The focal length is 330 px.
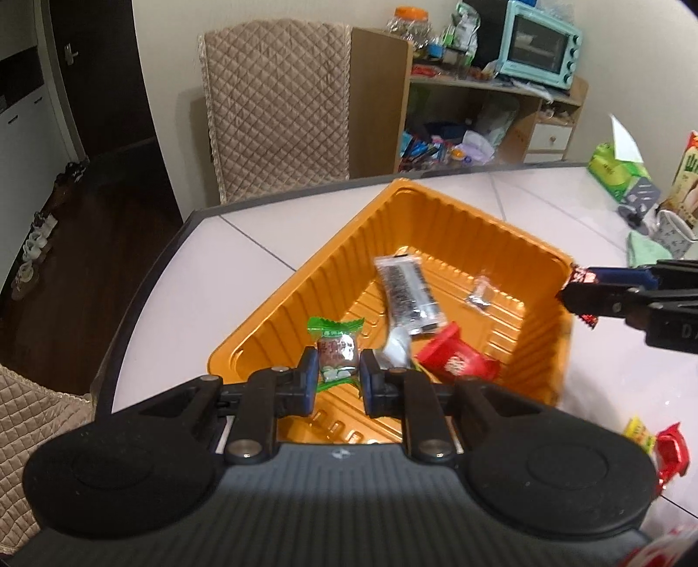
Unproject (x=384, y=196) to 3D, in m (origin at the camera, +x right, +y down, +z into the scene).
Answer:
(0.042, -0.078, 0.312)

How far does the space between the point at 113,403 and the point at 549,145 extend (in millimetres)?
1502

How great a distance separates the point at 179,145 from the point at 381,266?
108.8 cm

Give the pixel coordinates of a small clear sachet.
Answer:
(482, 292)

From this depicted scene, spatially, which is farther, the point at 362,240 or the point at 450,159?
the point at 450,159

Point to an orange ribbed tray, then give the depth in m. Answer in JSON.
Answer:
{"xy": [306, 288], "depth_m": 0.240}

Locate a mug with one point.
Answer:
(674,233)

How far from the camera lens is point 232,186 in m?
0.968

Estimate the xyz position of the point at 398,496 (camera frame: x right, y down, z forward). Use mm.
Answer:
(10, 39, 47)

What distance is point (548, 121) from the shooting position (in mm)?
982

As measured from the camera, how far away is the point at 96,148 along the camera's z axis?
2.030 meters

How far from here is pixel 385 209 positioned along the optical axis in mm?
310

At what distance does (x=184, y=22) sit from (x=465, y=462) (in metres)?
1.193

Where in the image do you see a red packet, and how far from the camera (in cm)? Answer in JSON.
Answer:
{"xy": [456, 362], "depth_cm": 23.8}

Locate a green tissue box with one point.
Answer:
(615, 170)

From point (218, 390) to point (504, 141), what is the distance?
1369 millimetres

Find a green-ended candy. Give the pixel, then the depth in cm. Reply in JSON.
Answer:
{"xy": [335, 356], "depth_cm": 14.6}

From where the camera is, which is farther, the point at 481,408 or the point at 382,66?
the point at 382,66

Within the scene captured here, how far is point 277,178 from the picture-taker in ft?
3.297

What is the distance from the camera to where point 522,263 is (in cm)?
29.3

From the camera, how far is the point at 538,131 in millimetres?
999

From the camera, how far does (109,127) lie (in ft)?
6.393

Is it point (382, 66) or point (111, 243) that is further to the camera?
point (111, 243)
